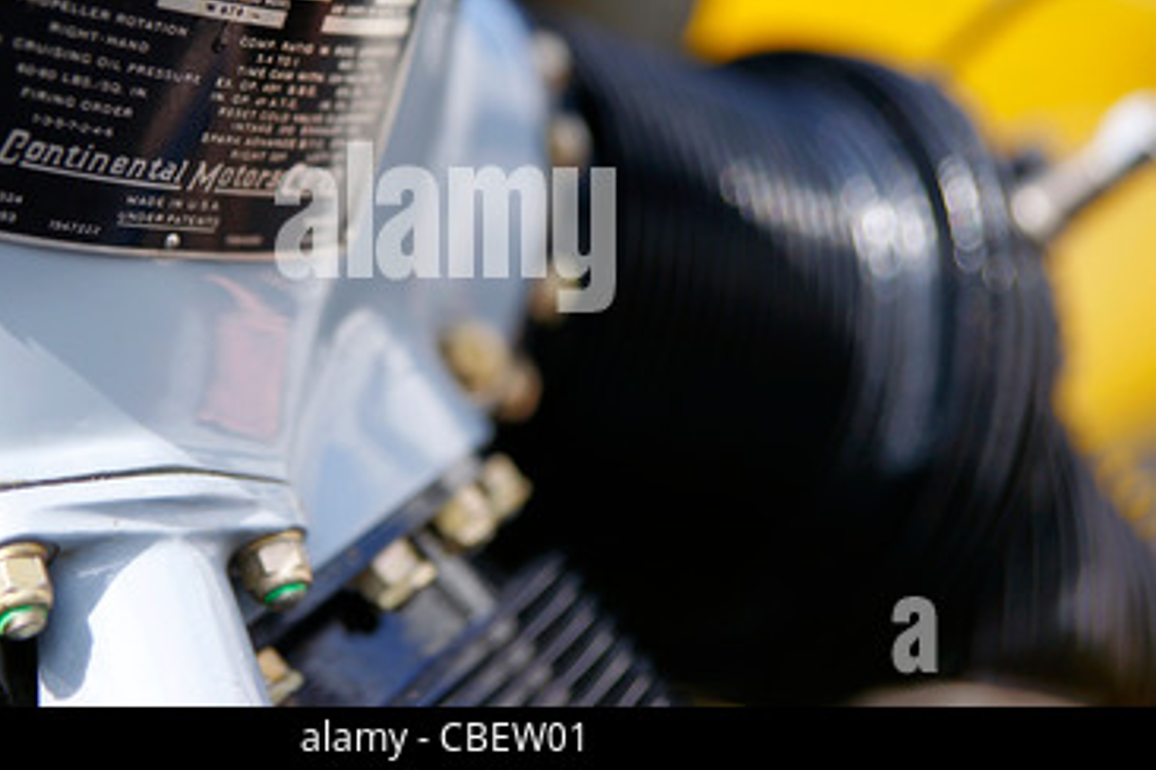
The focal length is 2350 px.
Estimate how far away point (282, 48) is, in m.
0.40
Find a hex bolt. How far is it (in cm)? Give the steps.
Position in the image: (14, 588)
Edge pixels: (4, 547), (26, 639)
Size in the image = sqrt((26 - 4)**2 + (639 - 547)**2) = 95 px
Physical size ~ 1.5 cm
Distance = focal length * physical size / size in the image = 2350 * 1.5 / 95 = 37.1 cm
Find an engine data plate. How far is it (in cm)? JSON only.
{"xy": [159, 45], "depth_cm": 38.5}
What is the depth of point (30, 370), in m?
0.40
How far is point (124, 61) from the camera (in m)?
0.38
